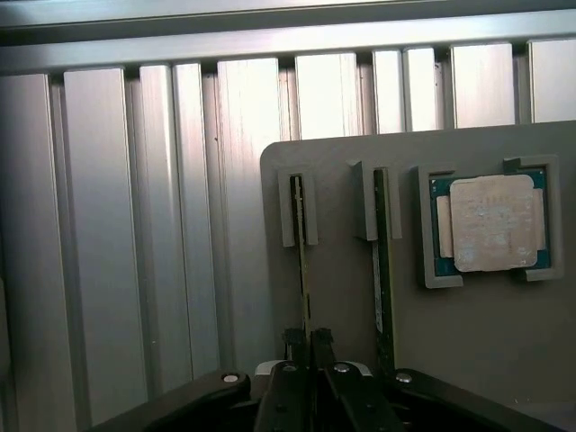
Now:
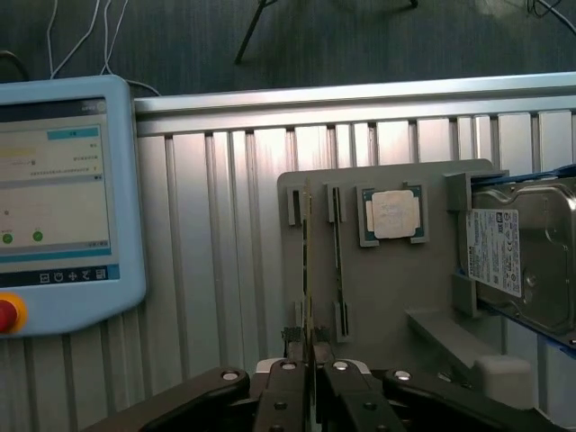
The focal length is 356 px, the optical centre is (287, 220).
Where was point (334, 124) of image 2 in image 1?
[370, 51]
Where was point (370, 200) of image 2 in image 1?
[446, 195]
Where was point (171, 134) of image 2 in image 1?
[61, 71]
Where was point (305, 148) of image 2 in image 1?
[315, 97]
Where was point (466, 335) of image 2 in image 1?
out of view
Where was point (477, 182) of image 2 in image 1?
out of view
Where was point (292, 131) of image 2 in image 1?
[291, 65]
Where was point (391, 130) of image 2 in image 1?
[480, 61]
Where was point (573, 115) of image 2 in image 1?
out of view
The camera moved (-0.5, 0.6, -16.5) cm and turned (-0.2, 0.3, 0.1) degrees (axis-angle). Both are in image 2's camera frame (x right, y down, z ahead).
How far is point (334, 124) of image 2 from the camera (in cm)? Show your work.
In image 1: (370, 51)
Lens distortion: small
With the camera's turn undone = (370, 51) rotated by (0.2, -0.3, -0.1) degrees = (368, 50)
Shift in y = 50 - 124 = -74 px
Pixels from centre = 50 - 220 = -170 px
Depth = (focal length * move down - pixels from centre * move ahead) / shift = (356 * 0.6 - (-170) * (-16.5)) / (-74) = (213.6 - 2805) / (-74) = -2591.4 / (-74) = 35.0 cm
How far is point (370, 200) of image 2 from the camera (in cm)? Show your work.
In image 1: (446, 195)
Lens distortion: small
With the camera's turn undone = (446, 195) rotated by (0.2, -0.3, -0.1) degrees = (444, 194)
Shift in x = 444 - 370 = 74 px
Pixels from centre = 444 - 287 = 157 px
Depth = (focal length * move right - pixels from centre * move ahead) / shift = (356 * (-0.5) - 157 * (-16.5)) / 74 = (-178 - (-2590.5)) / 74 = 2412.5 / 74 = 32.6 cm
